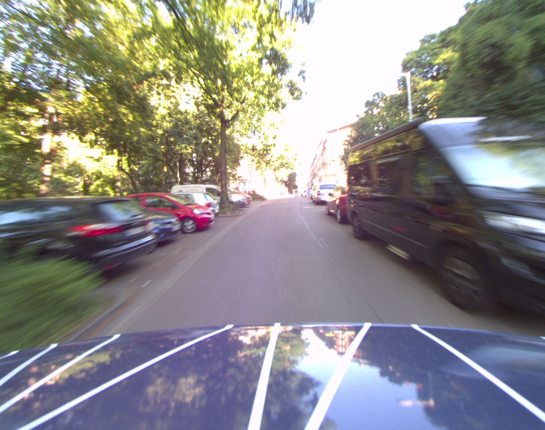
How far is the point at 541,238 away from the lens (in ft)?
7.87

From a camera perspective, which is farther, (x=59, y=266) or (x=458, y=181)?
(x=59, y=266)

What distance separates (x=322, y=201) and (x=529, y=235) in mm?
14781

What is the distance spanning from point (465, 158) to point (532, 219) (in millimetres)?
1158

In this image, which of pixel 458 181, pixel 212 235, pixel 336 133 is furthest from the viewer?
pixel 336 133

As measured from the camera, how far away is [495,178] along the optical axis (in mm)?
3395

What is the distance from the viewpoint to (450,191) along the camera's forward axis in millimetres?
3202

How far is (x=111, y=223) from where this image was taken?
4610 mm

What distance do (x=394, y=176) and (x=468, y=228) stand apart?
2123mm

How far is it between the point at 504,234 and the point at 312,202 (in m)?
18.8

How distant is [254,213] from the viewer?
15.8m

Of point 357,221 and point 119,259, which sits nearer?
point 119,259

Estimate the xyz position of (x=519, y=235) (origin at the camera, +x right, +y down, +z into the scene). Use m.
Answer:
(2.36, 0.19, 2.53)

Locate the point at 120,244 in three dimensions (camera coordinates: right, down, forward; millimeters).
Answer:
(-2623, 488, 4733)

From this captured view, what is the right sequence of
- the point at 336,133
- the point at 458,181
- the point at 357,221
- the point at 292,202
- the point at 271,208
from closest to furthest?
1. the point at 458,181
2. the point at 357,221
3. the point at 271,208
4. the point at 292,202
5. the point at 336,133

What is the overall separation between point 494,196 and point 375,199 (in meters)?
2.33

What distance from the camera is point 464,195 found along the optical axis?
3.01 metres

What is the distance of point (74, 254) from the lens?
4.14 m

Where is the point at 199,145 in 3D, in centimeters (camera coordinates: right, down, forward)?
(-692, -664, 2485)

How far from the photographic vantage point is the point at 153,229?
23.2 feet

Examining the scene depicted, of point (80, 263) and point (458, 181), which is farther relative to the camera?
point (80, 263)

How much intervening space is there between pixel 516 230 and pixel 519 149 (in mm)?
1536

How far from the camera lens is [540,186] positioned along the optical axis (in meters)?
3.28
